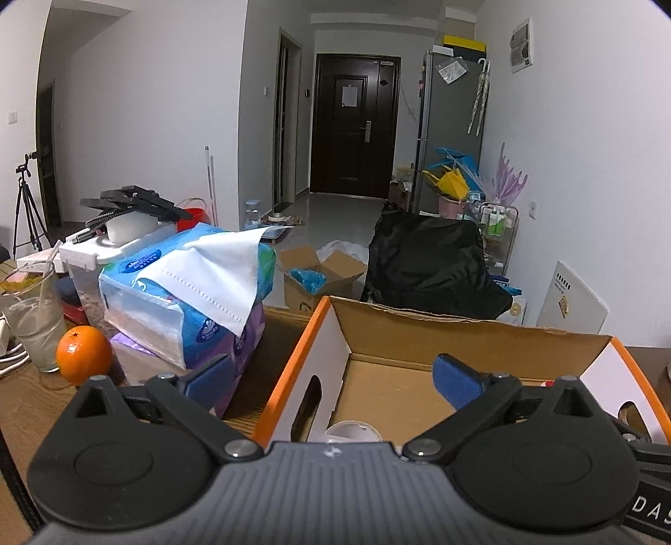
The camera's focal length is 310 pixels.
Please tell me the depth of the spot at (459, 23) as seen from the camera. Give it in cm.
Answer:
228.6cm
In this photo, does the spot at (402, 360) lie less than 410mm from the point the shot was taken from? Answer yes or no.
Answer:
yes
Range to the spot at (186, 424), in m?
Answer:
0.066m
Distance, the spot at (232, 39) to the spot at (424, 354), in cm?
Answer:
263.5cm
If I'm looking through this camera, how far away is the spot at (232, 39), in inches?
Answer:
71.8in
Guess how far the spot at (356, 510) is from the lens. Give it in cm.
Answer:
4.2cm
